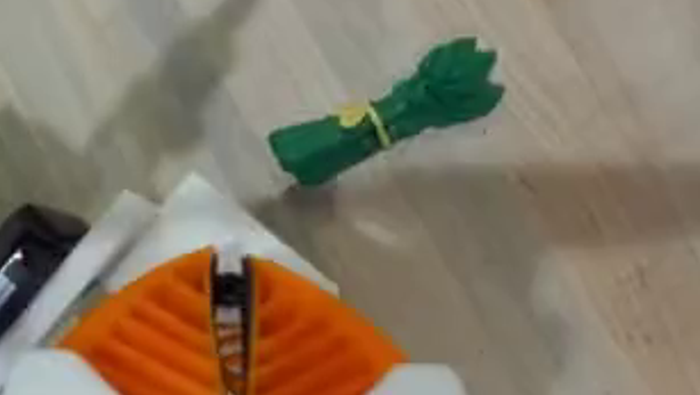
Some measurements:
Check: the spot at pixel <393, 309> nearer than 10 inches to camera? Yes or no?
No.

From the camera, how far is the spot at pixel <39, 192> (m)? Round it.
Around 0.40 metres.

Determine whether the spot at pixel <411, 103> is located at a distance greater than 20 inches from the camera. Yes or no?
No.

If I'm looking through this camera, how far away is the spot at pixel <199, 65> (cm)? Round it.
Around 39 centimetres.

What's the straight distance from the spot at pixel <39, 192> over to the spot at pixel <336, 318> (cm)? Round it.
Around 28 centimetres.

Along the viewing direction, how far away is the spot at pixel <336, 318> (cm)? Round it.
Around 16 centimetres.

